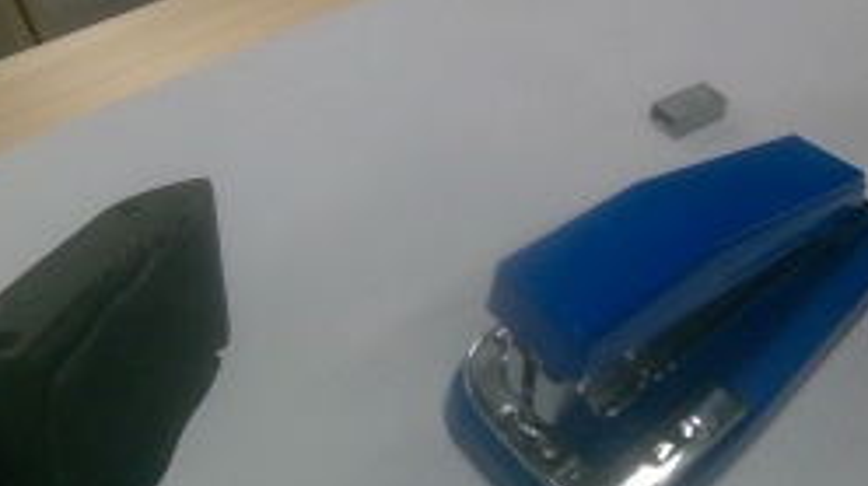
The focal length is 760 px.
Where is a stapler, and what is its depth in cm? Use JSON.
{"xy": [673, 305], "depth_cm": 14.9}
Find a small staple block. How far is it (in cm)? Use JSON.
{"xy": [694, 106], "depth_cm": 26.3}
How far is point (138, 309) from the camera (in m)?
0.067
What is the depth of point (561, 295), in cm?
13.8
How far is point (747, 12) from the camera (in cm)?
32.0
